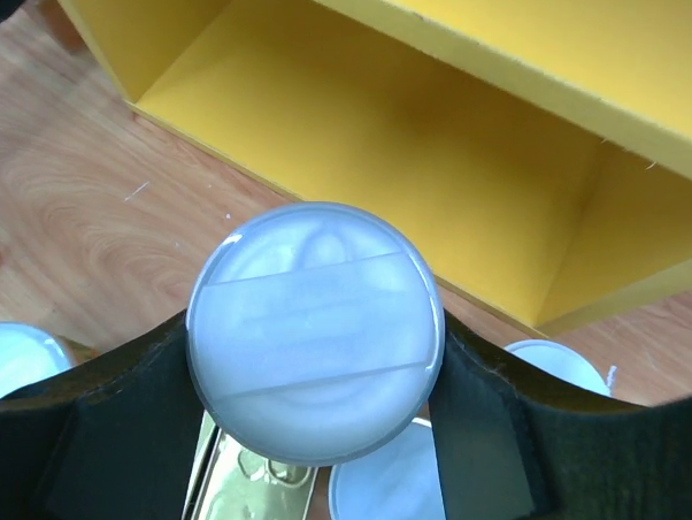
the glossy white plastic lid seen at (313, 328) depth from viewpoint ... 0.11 meters
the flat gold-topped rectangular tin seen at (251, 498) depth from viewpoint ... 0.21 meters
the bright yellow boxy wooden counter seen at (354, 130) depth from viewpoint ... 0.33 meters
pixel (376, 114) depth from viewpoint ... 0.34 meters
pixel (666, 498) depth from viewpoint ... 0.04 meters
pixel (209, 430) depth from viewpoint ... 0.23 meters
